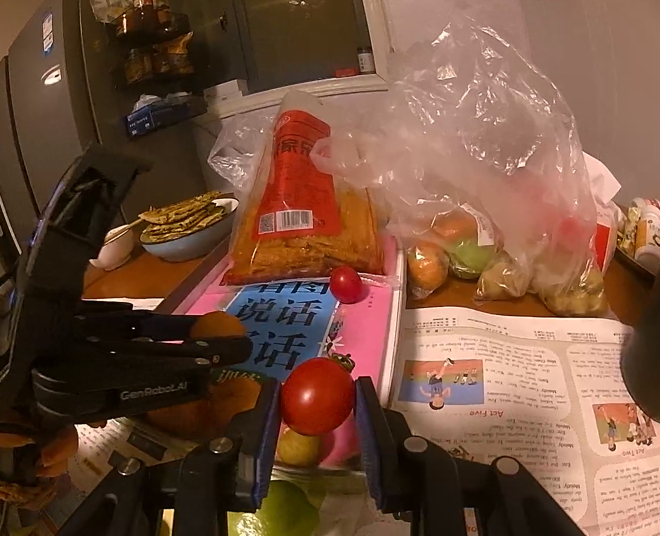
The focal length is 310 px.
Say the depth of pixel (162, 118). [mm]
around 876 mm
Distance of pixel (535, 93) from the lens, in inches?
around 7.6 in
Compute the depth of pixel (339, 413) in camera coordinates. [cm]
around 10.1 cm
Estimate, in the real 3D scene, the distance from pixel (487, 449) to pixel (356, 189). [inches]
around 11.4 in
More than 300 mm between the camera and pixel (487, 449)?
nope
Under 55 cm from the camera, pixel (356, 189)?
yep
